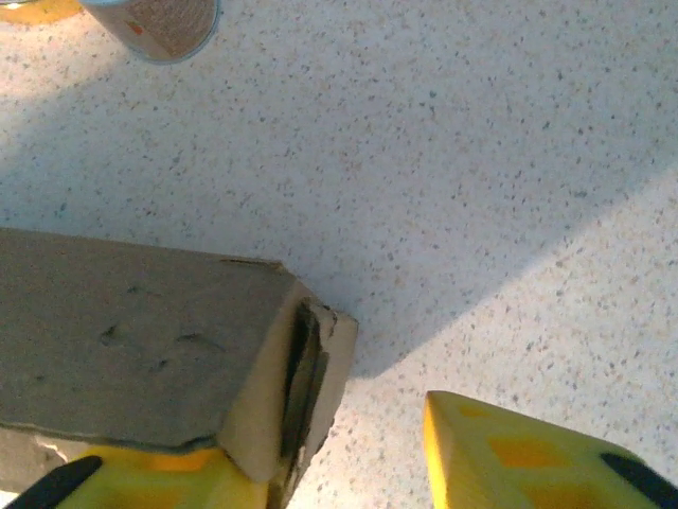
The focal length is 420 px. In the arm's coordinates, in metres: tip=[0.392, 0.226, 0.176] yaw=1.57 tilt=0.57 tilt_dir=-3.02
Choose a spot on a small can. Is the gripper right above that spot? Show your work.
Small can: pixel (163, 31)
Where the gripper would land: (366, 342)
Offset right in the image ~ -0.117 m
Offset up in the image ~ 0.188 m
Image right, in the arm's axes = (cos(yaw), sin(yaw)) = (cos(1.57), sin(1.57)) = (0.001, 1.000)
Image up, in the arm's axes = (-sin(yaw), cos(yaw)) = (-1.000, 0.001)
Move = offset right * image right + offset up * image up = -0.117 * (0.001, 1.000) + 0.188 * (-1.000, 0.001) = (-0.188, -0.117) m
Goal = tip + move = (0.392, 0.226) + (-0.188, -0.117) = (0.204, 0.109) m
Length of the move = sqrt((-0.188)**2 + (-0.117)**2) = 0.221 m
Lined up (within 0.02 m)? 0.221 >= 0.02, so no
